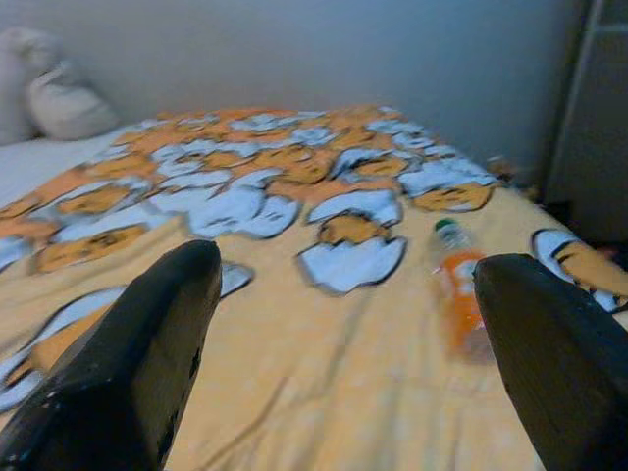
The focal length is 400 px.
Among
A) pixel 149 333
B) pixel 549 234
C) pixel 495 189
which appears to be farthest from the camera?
pixel 495 189

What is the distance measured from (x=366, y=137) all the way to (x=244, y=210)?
43.9 centimetres

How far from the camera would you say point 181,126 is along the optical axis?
115.0 centimetres

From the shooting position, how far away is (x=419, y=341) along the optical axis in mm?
342

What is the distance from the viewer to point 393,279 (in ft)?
1.371

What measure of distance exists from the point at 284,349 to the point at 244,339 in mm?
39

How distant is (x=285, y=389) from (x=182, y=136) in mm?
890

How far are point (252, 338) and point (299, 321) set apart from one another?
0.046 metres

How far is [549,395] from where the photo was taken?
0.236ft

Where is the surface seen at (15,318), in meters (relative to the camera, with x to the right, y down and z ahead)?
(-0.298, 0.082, 0.391)

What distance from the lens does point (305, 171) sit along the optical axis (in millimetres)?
725

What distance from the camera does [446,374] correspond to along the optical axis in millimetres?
316

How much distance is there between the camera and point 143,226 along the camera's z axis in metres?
0.571

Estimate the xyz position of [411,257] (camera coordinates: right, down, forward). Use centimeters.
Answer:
(10.5, 2.5, 45.0)

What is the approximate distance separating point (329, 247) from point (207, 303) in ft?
1.269

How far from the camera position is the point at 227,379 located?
318mm

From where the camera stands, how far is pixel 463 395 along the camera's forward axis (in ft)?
0.988

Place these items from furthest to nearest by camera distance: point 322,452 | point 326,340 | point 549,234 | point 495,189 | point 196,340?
point 495,189
point 549,234
point 326,340
point 322,452
point 196,340

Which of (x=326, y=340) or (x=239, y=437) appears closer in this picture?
(x=239, y=437)

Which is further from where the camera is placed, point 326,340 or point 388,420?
point 326,340

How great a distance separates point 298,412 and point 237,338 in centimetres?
9.5

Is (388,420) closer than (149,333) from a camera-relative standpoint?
No

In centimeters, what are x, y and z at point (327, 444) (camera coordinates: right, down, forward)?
(0.6, 14.3, 27.3)
